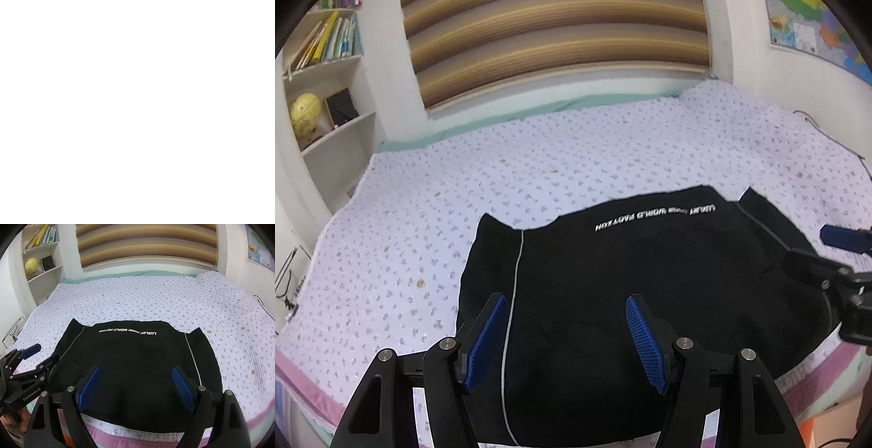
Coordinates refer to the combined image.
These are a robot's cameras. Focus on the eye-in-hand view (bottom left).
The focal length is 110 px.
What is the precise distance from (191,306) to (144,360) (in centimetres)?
47.5

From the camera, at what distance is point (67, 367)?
0.260 meters

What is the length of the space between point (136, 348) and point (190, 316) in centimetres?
36.3

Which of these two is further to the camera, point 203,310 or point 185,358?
point 203,310

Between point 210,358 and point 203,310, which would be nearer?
point 210,358

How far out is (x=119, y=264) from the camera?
0.847 meters

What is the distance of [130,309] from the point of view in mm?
579

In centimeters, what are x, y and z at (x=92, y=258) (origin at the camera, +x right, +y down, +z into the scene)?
(-45.6, -81.9, 77.7)

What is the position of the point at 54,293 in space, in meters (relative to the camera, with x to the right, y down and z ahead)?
(-0.929, -0.506, 0.840)

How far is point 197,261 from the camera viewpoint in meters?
0.662

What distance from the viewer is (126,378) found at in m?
0.224

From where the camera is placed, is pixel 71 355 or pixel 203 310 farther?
pixel 203 310

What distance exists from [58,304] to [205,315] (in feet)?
3.658

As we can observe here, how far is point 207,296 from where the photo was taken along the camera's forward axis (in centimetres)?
57.7

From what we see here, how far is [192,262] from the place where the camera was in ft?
2.248

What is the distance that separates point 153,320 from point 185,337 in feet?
0.689

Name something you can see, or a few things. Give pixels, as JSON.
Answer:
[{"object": "bed", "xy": [231, 344]}]

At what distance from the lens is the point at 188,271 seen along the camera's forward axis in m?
0.775
